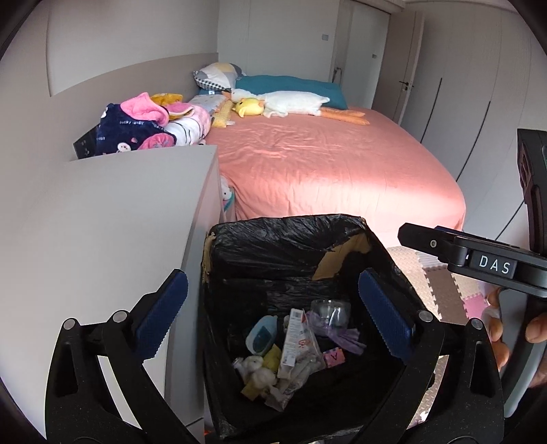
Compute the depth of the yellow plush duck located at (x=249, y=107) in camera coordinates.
132.6 cm

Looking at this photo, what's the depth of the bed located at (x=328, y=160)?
100.5 cm

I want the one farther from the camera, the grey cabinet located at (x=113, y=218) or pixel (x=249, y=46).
Pixel (x=249, y=46)

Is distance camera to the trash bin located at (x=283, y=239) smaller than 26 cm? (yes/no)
No

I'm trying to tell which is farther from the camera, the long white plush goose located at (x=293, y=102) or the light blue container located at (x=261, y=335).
The long white plush goose

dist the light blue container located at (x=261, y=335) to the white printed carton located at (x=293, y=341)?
6.9 cm

